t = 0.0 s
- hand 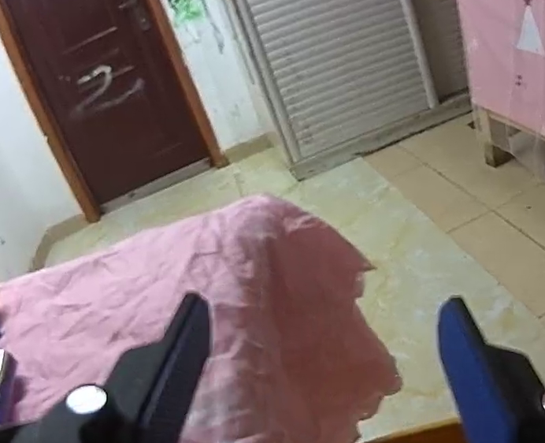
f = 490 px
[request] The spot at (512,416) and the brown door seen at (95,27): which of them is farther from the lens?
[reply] The brown door seen at (95,27)
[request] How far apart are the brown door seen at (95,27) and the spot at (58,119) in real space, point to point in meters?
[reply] 0.55m
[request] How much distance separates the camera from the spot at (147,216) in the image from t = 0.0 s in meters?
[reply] 2.50m
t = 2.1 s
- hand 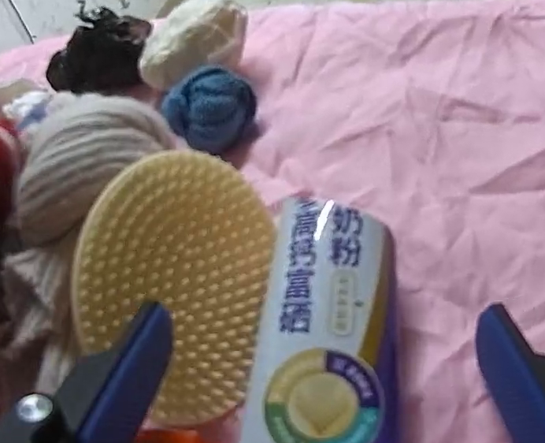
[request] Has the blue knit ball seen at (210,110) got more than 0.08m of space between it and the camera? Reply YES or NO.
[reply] YES
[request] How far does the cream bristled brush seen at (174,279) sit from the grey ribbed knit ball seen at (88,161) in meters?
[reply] 0.04m
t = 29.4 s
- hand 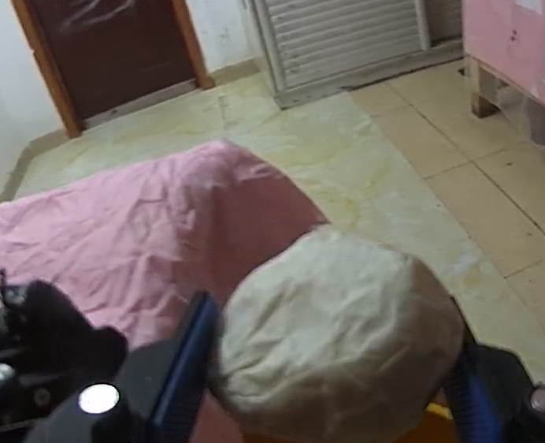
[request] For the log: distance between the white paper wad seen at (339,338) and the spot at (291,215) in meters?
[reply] 0.36m
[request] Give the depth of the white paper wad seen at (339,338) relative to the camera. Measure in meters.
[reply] 0.09m
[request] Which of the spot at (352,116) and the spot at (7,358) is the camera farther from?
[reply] The spot at (352,116)
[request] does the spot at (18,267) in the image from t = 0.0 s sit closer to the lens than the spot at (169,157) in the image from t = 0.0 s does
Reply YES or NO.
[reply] YES
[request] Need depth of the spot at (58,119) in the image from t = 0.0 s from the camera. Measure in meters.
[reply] 2.50m
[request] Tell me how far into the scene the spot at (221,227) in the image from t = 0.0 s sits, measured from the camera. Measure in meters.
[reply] 0.39m
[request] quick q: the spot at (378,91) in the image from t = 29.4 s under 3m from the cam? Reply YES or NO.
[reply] YES
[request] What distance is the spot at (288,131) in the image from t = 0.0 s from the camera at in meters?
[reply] 2.12m
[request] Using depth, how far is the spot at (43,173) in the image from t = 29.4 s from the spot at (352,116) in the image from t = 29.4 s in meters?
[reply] 1.63m
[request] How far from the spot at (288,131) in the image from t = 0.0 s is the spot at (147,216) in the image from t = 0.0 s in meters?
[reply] 0.91m
